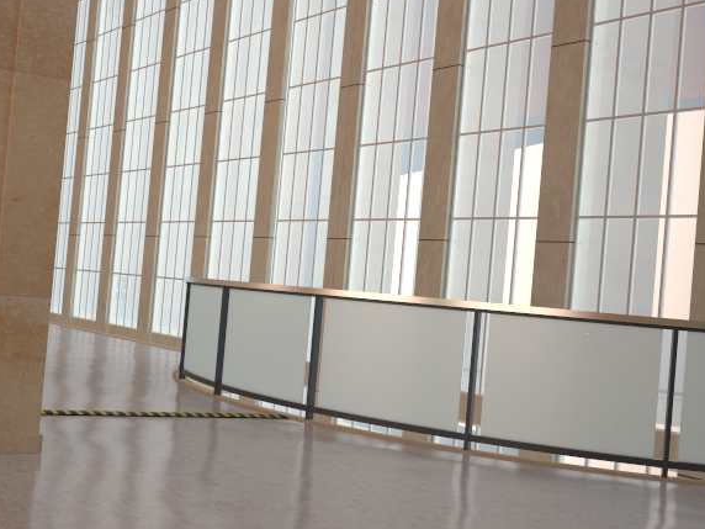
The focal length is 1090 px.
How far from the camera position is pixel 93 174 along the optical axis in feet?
123

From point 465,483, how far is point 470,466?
117cm

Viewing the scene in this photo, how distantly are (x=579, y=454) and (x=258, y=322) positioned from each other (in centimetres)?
504

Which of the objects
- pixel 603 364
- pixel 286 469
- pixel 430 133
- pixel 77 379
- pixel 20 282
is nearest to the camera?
pixel 20 282

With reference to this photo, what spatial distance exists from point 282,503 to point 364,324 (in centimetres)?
531

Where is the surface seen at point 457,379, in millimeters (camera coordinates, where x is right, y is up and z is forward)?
(1239, -1362, 13169)

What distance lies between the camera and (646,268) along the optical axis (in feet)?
59.3

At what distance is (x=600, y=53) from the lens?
19224 mm

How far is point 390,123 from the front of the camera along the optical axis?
2389cm

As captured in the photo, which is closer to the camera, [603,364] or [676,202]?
[603,364]

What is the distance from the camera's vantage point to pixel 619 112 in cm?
1879

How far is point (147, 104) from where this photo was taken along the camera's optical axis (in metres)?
34.3

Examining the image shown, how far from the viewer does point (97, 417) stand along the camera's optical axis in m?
12.8

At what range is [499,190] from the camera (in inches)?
825

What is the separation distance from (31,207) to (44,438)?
2489 millimetres

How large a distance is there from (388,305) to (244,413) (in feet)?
7.98

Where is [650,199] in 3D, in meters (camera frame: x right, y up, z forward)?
(4.76, 1.05, 18.12)

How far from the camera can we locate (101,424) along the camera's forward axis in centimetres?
1223

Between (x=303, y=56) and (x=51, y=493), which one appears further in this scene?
(x=303, y=56)

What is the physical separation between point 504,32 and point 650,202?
16.3ft

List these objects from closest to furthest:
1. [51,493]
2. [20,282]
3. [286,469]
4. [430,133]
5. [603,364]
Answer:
[51,493], [20,282], [286,469], [603,364], [430,133]

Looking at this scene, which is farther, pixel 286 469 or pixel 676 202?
pixel 676 202

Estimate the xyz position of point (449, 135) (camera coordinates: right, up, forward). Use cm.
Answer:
(191, 258, 2203)
